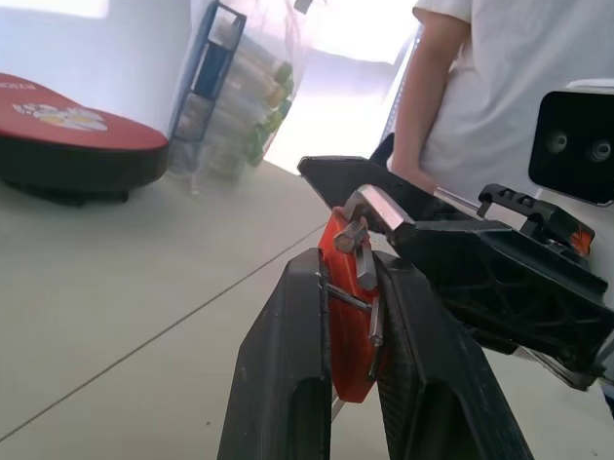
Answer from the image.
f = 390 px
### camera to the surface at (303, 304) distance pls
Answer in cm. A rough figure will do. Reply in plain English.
From where the picture was taken, the surface at (303, 304) is about 7 cm away.

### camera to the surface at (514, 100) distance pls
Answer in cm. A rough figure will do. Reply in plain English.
From where the picture was taken, the surface at (514, 100) is about 67 cm away.

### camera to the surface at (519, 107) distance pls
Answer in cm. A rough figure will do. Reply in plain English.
From where the picture was taken, the surface at (519, 107) is about 67 cm away.

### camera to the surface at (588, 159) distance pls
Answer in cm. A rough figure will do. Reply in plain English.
From where the picture was taken, the surface at (588, 159) is about 14 cm away.

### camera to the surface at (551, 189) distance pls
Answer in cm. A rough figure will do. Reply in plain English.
From where the picture was taken, the surface at (551, 189) is about 15 cm away.

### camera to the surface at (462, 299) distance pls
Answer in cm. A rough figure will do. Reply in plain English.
From where the picture was taken, the surface at (462, 299) is about 10 cm away.

